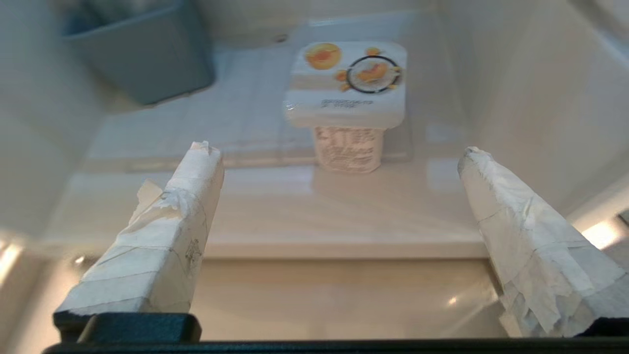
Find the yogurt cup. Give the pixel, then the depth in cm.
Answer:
(346, 105), 17.7 cm

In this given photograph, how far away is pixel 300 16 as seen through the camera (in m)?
0.30

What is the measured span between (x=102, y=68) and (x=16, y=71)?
0.161ft

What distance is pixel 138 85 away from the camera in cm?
26.3

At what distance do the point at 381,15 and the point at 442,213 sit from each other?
19.7 centimetres

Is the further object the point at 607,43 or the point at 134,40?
the point at 134,40

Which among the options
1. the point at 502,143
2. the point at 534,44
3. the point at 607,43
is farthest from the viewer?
the point at 502,143

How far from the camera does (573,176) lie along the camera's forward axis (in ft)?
0.40

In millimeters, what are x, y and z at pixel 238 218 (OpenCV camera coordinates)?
(-53, 27, 218)

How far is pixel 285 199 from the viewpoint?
22.0 cm

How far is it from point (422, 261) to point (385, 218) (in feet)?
0.19

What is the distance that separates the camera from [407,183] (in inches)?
8.35

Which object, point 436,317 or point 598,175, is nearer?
point 598,175

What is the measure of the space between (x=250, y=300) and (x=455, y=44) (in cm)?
24.1

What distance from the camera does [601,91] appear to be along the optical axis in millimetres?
100

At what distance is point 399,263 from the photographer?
23.5 cm

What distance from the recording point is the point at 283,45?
0.30 m

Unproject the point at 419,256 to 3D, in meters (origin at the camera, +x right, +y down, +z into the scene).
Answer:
(0.068, 0.050, 0.207)
